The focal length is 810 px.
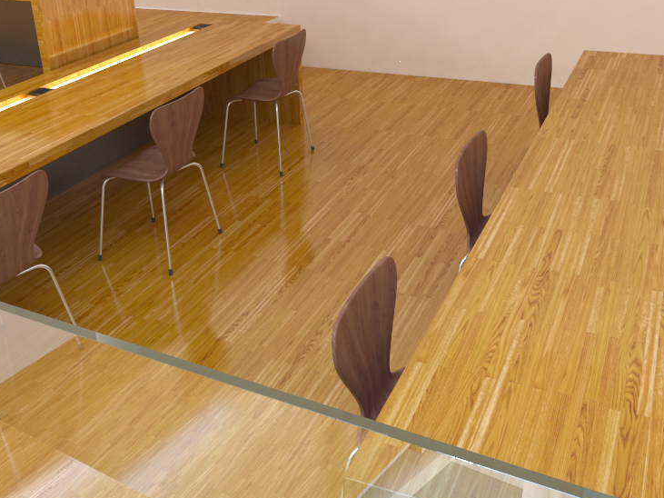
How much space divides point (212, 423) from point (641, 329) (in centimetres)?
98

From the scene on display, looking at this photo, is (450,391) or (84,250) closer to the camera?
(450,391)

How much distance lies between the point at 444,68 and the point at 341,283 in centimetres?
304

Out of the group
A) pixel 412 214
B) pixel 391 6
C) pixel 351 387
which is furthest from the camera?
pixel 391 6

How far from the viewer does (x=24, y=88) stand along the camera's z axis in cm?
365

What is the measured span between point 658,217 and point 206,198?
229 centimetres

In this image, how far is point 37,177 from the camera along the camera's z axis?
2.48 metres

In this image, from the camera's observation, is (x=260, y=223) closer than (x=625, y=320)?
No

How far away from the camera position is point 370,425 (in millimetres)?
1278

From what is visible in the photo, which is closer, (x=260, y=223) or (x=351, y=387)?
(x=351, y=387)

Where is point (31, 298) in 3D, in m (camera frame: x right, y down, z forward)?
(-1.19, 0.20, 3.15)

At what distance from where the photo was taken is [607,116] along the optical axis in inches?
122

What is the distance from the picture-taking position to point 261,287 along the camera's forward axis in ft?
10.5

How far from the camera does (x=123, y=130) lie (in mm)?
4492

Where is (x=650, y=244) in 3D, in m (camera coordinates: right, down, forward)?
(0.84, -0.01, 2.16)

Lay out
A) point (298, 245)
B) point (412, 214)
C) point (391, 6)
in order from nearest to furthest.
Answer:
point (298, 245) < point (412, 214) < point (391, 6)

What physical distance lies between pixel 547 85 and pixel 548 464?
253cm

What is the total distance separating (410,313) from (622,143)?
3.16 feet

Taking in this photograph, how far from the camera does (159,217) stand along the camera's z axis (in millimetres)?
3801

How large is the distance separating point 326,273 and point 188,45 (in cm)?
175

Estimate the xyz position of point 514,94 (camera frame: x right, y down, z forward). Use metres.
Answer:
(1.22, -1.03, 5.41)

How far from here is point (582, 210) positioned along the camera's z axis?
236 cm

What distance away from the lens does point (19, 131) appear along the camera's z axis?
3.11 metres
